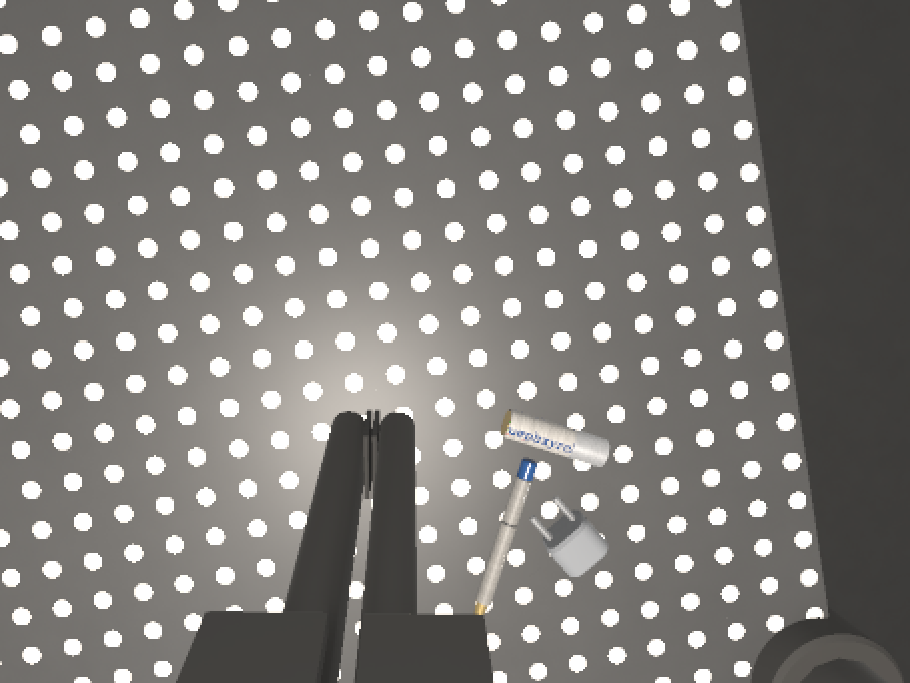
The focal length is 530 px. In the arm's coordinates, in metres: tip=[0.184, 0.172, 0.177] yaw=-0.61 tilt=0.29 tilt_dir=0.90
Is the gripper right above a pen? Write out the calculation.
Pen: pixel (504, 535)
Going straight down, the gripper lands at: (386, 358)
Gap right in the picture ≈ 0.076 m
Gap up in the picture ≈ -0.112 m
Picture right, in the arm's axes = (cos(yaw), sin(yaw)) = (cos(-0.61), sin(-0.61)) = (0.820, -0.573)
Picture up, in the arm's axes = (-sin(yaw), cos(yaw)) = (0.573, 0.820)
Move = gap right × picture right + gap up × picture up = 0.076 × (0.820, -0.573) + (-0.112) × (0.573, 0.820) = (-0.002, -0.135) m
New position = tip + move = (0.184, 0.172) + (-0.002, -0.135) = (0.182, 0.037) m
Length of the move = √((-0.002)² + (-0.135)²) = 0.135 m
Lined up (within 0.02 m)? 0.135 ≥ 0.02, so no
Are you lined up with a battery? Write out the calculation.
Battery: pixel (556, 437)
Going straight down, the gripper lands at: (386, 358)
Gap right in the picture ≈ 0.105 m
Gap up in the picture ≈ -0.045 m
Picture right, in the arm's axes = (cos(yaw), sin(yaw)) = (cos(-0.61), sin(-0.61)) = (0.820, -0.573)
Picture up, in the arm's axes = (-sin(yaw), cos(yaw)) = (0.573, 0.820)
Move = gap right × picture right + gap up × picture up = 0.105 × (0.820, -0.573) + (-0.045) × (0.573, 0.820) = (0.060, -0.097) m
New position = tip + move = (0.184, 0.172) + (0.060, -0.097) = (0.244, 0.075) m
Length of the move = √(0.060² + (-0.097)²) = 0.114 m
Lined up (within 0.02 m)? 0.114 ≥ 0.02, so no
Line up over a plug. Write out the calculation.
Plug: pixel (572, 541)
Going straight down, the gripper lands at: (386, 358)
Gap right in the picture ≈ 0.114 m
Gap up in the picture ≈ -0.107 m
Picture right, in the arm's axes = (cos(yaw), sin(yaw)) = (cos(-0.61), sin(-0.61)) = (0.820, -0.573)
Picture up, in the arm's axes = (-sin(yaw), cos(yaw)) = (0.573, 0.820)
Move = gap right × picture right + gap up × picture up = 0.114 × (0.820, -0.573) + (-0.107) × (0.573, 0.820) = (0.032, -0.153) m
New position = tip + move = (0.184, 0.172) + (0.032, -0.153) = (0.216, 0.019) m
Length of the move = √(0.032² + (-0.153)²) = 0.156 m
Lined up already (within 0.02 m)? 0.156 ≥ 0.02, so no
